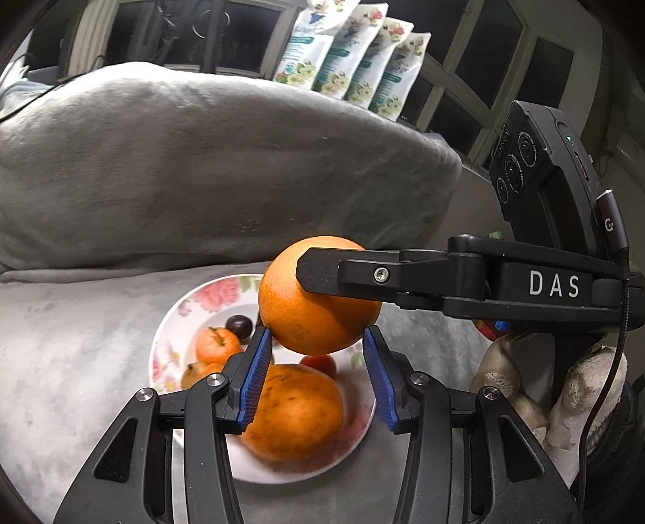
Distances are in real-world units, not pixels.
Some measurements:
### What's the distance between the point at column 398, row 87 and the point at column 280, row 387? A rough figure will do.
517 mm

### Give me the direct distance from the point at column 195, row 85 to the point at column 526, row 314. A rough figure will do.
237 mm

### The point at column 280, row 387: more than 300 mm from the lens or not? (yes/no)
no

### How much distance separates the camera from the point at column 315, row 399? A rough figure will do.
125 mm

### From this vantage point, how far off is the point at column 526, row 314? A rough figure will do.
46 mm

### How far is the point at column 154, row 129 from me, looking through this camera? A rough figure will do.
137 mm

